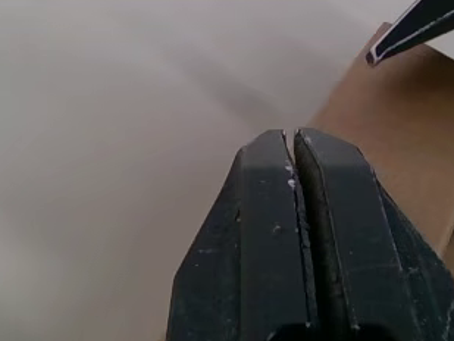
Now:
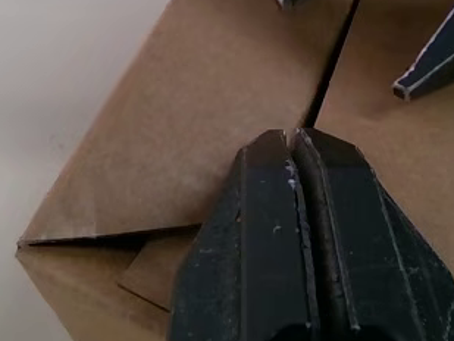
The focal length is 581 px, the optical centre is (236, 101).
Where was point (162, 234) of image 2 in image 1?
hidden
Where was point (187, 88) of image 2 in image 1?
hidden
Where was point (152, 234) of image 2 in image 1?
hidden
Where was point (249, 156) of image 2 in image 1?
on the gripper
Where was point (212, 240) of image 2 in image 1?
on the gripper
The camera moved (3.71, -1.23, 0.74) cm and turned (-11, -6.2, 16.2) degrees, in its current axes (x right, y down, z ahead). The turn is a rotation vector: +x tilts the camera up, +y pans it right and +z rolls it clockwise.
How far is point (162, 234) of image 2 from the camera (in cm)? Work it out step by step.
Match in image 1: hidden, so can't triangulate
Depth by eye ≈ 9.2 cm
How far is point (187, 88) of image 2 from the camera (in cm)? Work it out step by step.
Match in image 1: hidden, so can't triangulate
Depth by eye ≈ 10.5 cm
